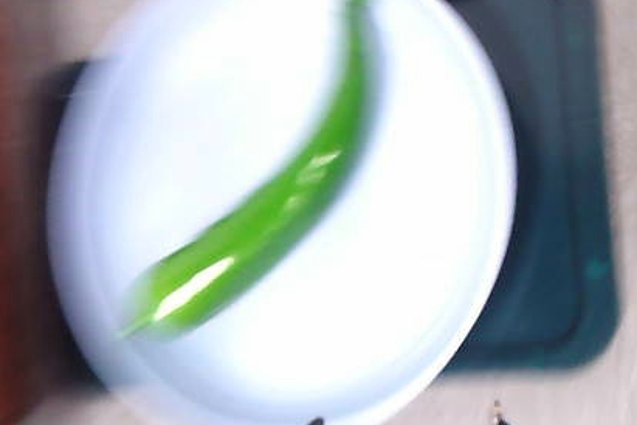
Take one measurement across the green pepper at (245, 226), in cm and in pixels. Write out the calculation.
Real size ≈ 13.8 cm
Endpoints: (165, 336), (372, 54)
Size in the image = √((372 − 165)² + (336 − 54)²) = 350 px
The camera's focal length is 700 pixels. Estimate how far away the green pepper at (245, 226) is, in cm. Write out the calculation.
Distance = focal length × real size / size in the image = 700 × 13.8 / 350 = 27.6 cm
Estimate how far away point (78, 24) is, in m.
0.336
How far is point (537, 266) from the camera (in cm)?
25.8
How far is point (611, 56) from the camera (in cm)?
25.2
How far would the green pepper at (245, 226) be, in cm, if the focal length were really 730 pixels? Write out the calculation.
Distance = focal length × real size / size in the image = 730 × 13.8 / 350 = 28.8 cm
